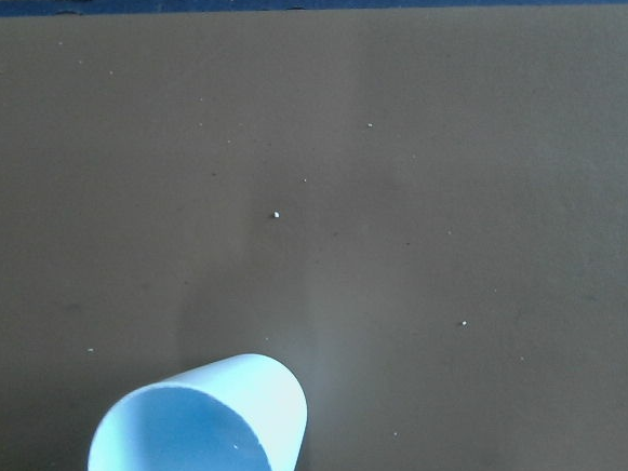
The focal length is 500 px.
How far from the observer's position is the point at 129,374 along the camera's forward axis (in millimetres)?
284

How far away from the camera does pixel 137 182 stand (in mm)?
279

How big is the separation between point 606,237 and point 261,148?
0.567ft

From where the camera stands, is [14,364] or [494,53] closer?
[494,53]

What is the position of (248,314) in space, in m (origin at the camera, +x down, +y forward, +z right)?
(0.042, 0.267, -0.035)

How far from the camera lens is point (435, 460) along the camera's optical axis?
0.25m

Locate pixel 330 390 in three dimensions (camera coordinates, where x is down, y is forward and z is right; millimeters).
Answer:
(80, 258, 8)

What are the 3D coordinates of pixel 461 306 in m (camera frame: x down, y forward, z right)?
(0.035, 0.242, 0.072)

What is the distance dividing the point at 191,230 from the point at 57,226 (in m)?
0.08

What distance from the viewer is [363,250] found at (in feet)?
0.83

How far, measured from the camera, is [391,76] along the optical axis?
0.809ft

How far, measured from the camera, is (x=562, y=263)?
232mm

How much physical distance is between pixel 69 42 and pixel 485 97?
0.23 m

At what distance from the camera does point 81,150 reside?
286mm

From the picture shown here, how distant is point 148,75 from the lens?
275mm

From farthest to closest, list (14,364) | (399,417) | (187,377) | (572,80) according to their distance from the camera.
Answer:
1. (14,364)
2. (399,417)
3. (572,80)
4. (187,377)

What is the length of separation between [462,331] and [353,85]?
0.436 feet

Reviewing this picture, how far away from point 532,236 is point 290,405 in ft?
0.45

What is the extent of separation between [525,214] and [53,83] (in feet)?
0.87

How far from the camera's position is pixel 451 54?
0.788 ft

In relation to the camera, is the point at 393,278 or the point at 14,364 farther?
the point at 14,364

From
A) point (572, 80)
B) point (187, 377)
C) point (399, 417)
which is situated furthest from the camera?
point (399, 417)

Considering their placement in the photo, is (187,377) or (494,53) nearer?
(187,377)
